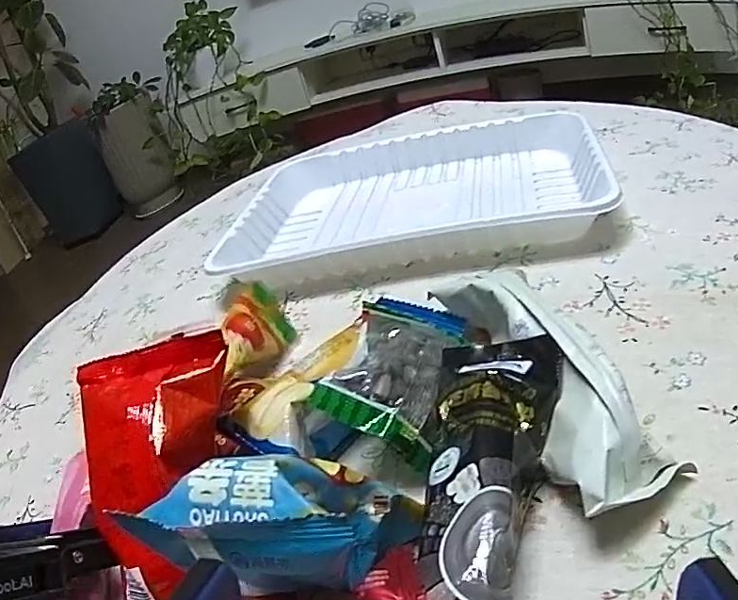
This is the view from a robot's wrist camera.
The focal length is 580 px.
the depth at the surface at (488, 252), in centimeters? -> 34.5 cm
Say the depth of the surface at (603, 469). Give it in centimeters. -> 16.9 cm
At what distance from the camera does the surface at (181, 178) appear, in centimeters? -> 234.7 cm
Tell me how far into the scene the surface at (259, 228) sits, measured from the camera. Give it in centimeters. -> 47.1 cm
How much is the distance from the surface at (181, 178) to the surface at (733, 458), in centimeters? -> 243.4 cm
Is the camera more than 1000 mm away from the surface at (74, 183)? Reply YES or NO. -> YES
